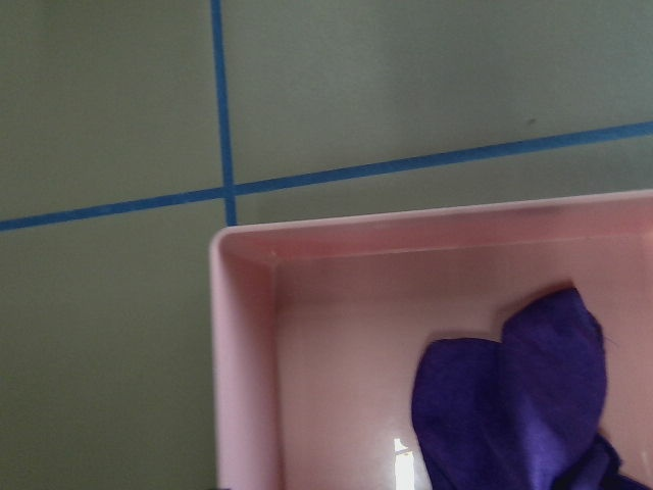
### Tell me which of pixel x=200, y=300 and pixel x=458, y=213 sits nearer to the lens.
Going with pixel x=458, y=213.

### camera-to-pixel x=20, y=437 minus camera-to-pixel x=558, y=321?
Just about 80 millimeters.

### Please tell me the depth of pixel x=555, y=128 as seen from the camera.
378 millimeters.

### What is the depth value of pixel x=434, y=242?
It's roughly 362 millimeters from the lens.

### Is pixel x=21, y=98 at less than 900 millimeters from the camera? Reply YES or NO.
YES

### For the log: distance between pixel x=434, y=242 and pixel x=558, y=321?
Approximately 104 millimeters.

